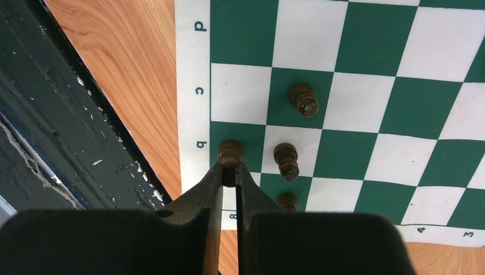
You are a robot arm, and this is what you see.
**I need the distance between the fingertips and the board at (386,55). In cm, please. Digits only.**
11.2

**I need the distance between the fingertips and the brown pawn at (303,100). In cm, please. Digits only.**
5.8

